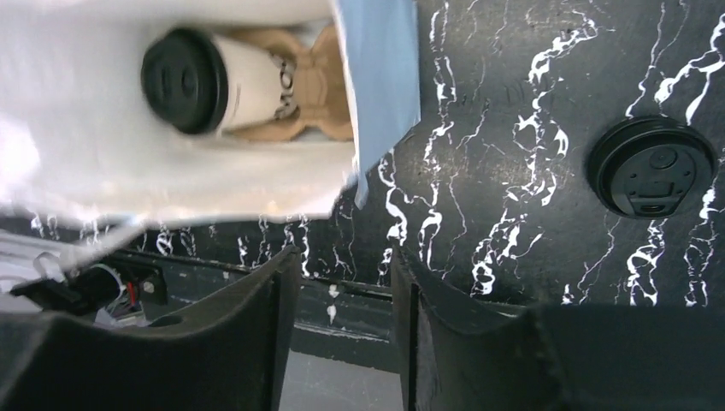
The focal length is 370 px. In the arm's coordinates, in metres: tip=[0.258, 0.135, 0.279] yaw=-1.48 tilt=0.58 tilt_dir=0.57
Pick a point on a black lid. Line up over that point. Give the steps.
Black lid: pixel (653, 158)
Going straight down, the gripper lands at: (426, 139)
Gap right in the image: about 0.196 m
Gap up in the image: about 0.000 m
Image right, in the arm's axes = (cos(yaw), sin(yaw)) = (cos(-1.48), sin(-1.48)) = (0.091, -0.996)
Image up, in the arm's axes = (-sin(yaw), cos(yaw)) = (0.996, 0.091)
Move = gap right * image right + gap up * image up = 0.196 * (0.091, -0.996) + 0.000 * (0.996, 0.091) = (0.018, -0.195) m
New position = tip + move = (0.258, 0.135) + (0.018, -0.195) = (0.276, -0.060) m
Distance to move = sqrt(0.018^2 + (-0.195)^2) = 0.196 m
Lined up to begin with (within 0.02 m)? 0.196 >= 0.02, so no
